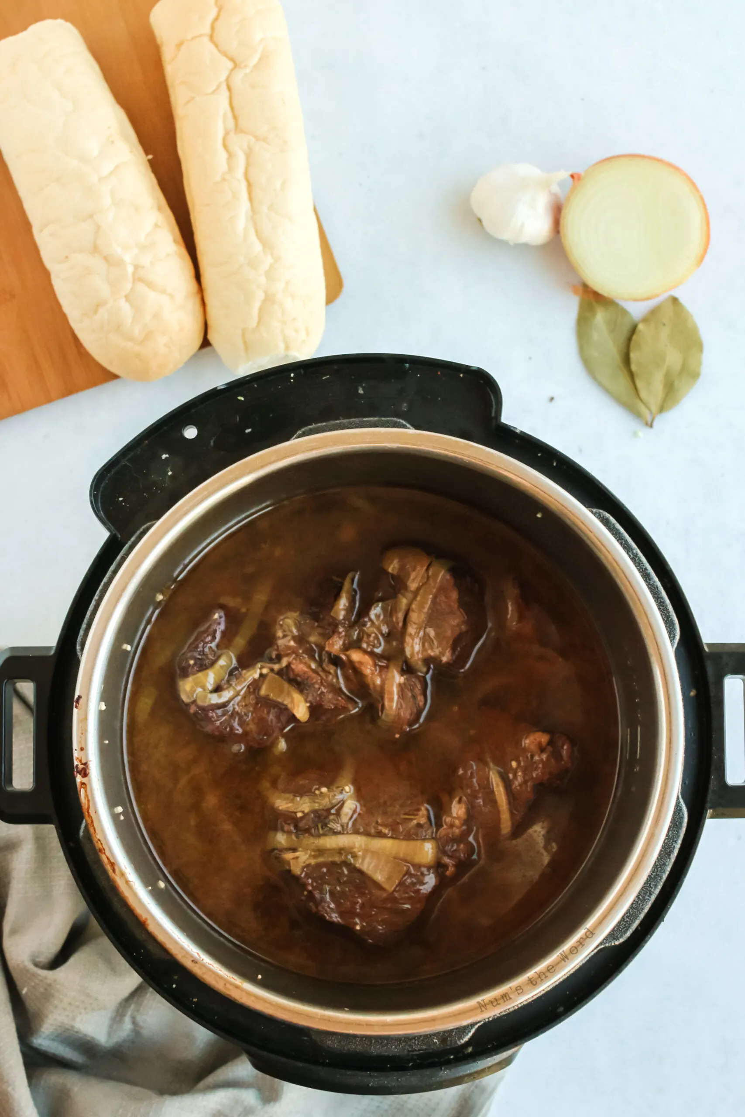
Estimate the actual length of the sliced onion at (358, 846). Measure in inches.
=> 2.8 in
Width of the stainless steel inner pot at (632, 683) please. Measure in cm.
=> 24.0 cm
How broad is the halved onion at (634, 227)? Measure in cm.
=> 7.5 cm
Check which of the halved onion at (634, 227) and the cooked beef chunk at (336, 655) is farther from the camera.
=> the halved onion
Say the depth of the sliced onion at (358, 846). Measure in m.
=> 0.482 m
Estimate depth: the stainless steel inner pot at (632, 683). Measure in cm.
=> 46.7 cm
